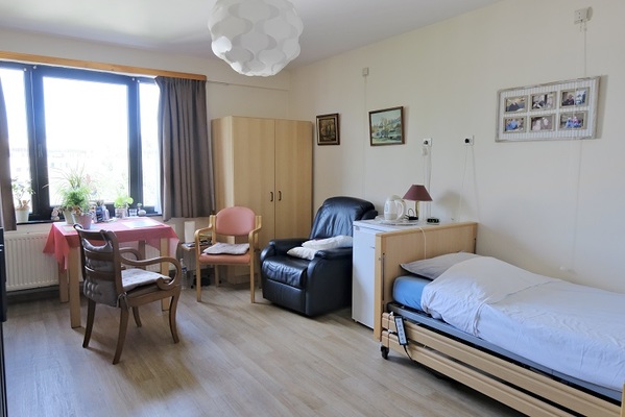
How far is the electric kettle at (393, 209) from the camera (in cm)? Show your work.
Edge pixels: (394, 195), (394, 221)
Actual size ≈ 21.2 cm
Size in the image = 221 - 195 = 26 px
Focal length ≈ 420 px
Distance from the camera = focal length · actual size / size in the image = 420 · 21.2 / 26 = 342.5 cm
